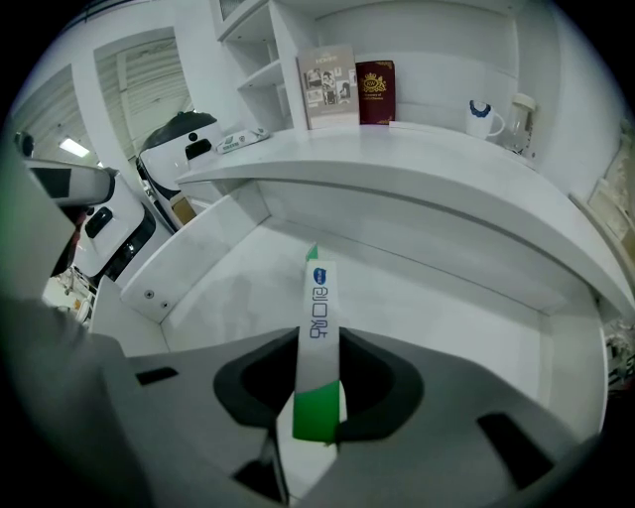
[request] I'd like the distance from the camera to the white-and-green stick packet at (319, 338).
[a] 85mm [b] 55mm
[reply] a
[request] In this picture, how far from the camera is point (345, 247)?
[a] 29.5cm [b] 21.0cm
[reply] b
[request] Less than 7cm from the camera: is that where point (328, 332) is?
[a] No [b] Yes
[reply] a
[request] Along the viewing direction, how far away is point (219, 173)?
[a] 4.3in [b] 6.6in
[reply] b
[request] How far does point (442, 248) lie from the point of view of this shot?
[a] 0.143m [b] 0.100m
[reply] a
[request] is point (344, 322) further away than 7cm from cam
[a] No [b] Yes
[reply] b
